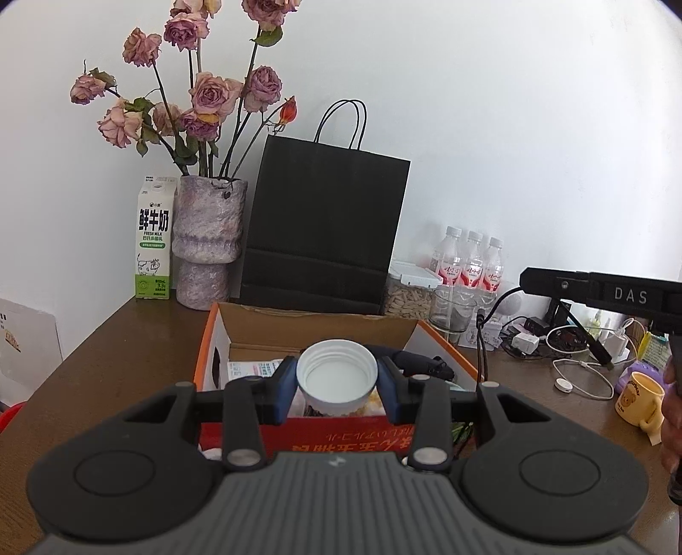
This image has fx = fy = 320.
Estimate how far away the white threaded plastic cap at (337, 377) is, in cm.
15.4
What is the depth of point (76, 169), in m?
0.53
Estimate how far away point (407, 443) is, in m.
0.30
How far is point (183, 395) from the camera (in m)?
0.09
